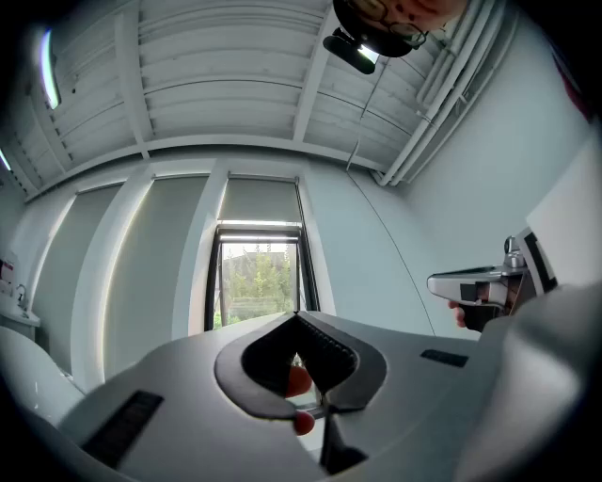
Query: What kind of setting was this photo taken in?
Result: It was taken indoors, in a room with pale walls and a white beamed ceiling.
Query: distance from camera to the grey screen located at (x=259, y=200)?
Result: 126.5 centimetres.
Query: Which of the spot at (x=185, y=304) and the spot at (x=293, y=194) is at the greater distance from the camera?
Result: The spot at (x=293, y=194).
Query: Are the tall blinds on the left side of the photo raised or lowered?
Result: They are lowered.
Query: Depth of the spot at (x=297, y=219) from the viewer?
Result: 125.4 centimetres.
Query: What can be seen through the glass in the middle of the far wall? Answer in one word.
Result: Trees
